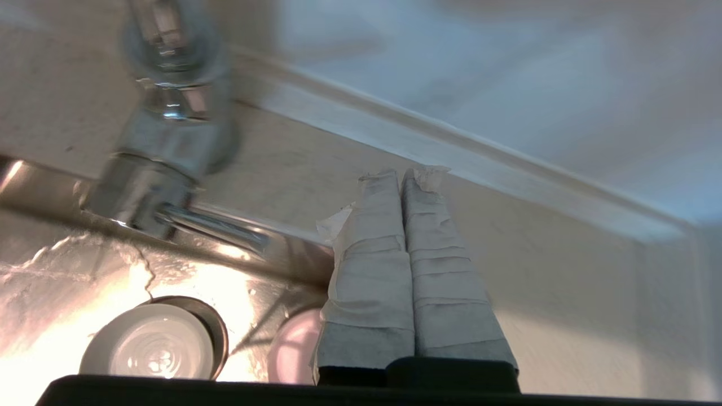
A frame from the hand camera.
Question: Point to a sink. Write "not visible" for anything that's not in the picture.
Answer: x=51, y=292

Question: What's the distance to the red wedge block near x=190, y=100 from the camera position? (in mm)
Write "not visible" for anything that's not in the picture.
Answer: not visible

Question: Estimate how far from the lens the spot at x=660, y=277 is. (in mm)
Answer: Estimated at 324 mm.

